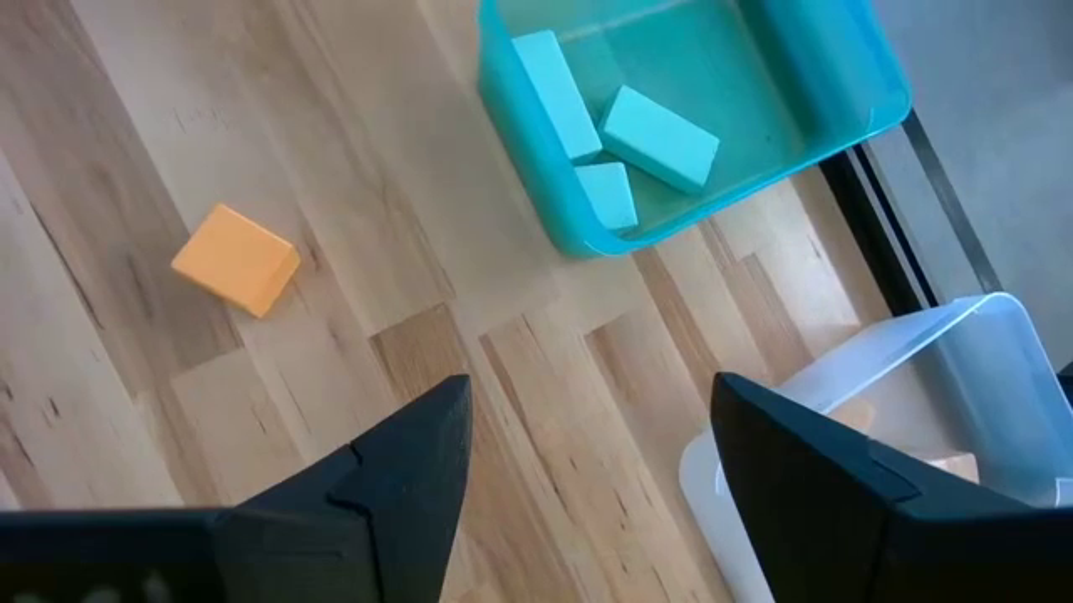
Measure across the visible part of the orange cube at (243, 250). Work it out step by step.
Real span ≈ 2.9 cm
Edge pixels: (218, 294), (258, 225)
Span in pixels = √((258 − 218)² + (294 − 225)²) = 80 px
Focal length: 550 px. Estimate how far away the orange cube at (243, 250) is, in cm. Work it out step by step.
Distance from the camera = focal length × real span ÷ span in pixels = 550 × 2.9 ÷ 80 = 19.9 cm
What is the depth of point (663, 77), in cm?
29.7
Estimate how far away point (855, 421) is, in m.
0.270
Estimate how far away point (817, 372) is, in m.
0.282
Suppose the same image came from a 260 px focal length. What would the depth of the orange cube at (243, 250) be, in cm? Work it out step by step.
Distance from the camera = focal length × real span ÷ span in pixels = 260 × 2.9 ÷ 80 = 9.4 cm
